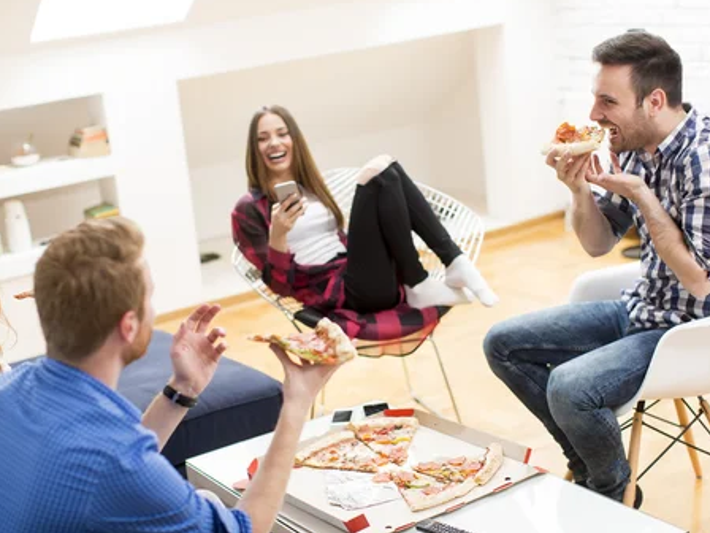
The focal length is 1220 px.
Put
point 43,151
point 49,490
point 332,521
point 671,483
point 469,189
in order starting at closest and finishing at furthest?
point 49,490, point 332,521, point 671,483, point 43,151, point 469,189

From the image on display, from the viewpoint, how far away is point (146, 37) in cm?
537

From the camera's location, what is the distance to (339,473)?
9.08 ft

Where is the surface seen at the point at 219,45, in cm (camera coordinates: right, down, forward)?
(-62, -101, 556)

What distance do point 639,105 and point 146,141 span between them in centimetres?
302

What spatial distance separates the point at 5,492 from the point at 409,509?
3.20 feet

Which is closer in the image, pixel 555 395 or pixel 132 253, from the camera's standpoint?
pixel 132 253

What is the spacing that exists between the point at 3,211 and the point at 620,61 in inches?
132

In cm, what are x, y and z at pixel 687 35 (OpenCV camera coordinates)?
(156, -108, 570)

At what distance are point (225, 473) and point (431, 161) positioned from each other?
4.65 meters

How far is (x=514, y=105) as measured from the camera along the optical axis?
6.40 m

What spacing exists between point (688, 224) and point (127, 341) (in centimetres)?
143

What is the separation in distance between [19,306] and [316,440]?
2.59 metres

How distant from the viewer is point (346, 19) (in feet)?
19.2

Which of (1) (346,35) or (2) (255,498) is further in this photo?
(1) (346,35)

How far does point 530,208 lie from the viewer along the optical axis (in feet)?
21.6

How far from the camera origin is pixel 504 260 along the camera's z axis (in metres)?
6.02

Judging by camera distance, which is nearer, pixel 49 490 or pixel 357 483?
pixel 49 490

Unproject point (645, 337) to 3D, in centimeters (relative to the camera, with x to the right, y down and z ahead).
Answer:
(69, 17, 288)

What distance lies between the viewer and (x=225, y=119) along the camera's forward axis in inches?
252

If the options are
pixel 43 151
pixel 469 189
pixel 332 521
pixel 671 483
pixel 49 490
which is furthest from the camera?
pixel 469 189

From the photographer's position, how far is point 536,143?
6.52 meters

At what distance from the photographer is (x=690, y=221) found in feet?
9.08
